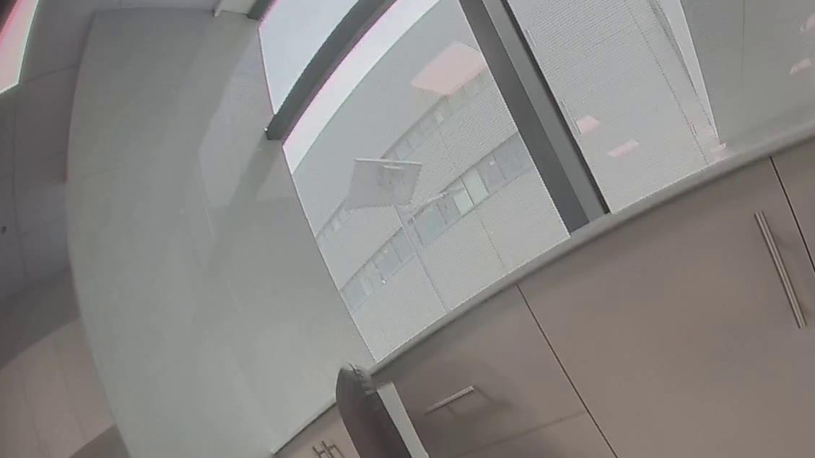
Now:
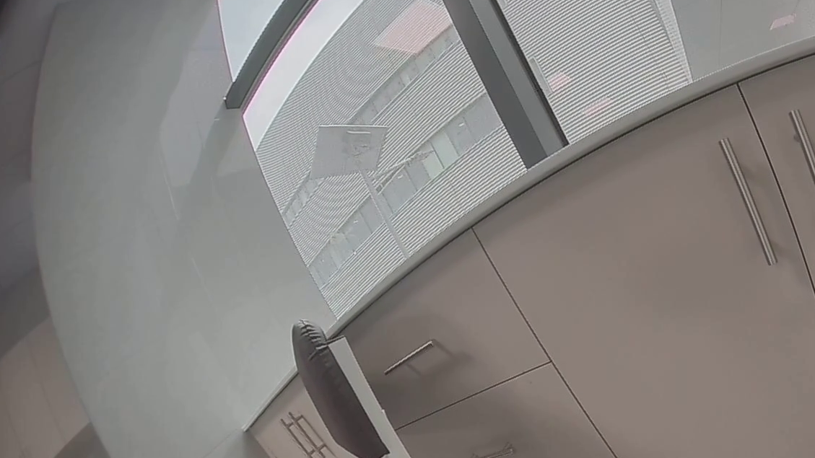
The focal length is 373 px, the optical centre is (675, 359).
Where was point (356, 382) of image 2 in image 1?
[403, 427]
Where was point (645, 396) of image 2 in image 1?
[677, 446]
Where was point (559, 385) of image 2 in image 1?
[594, 433]
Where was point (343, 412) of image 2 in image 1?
[389, 455]
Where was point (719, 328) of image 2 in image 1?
[750, 384]
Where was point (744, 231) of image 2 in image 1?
[775, 294]
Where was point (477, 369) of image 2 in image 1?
[515, 415]
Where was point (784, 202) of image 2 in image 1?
[813, 268]
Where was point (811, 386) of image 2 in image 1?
out of view
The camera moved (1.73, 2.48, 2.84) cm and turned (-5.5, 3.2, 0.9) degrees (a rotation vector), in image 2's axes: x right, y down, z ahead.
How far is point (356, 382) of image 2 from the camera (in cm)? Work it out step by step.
Same point in image 1: (403, 427)
Lens distortion: too large to triangulate
Estimated depth ~ 36.5 cm
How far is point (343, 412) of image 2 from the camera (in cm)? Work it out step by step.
Same point in image 1: (389, 455)
Lens distortion: too large to triangulate
Estimated depth ~ 34.6 cm
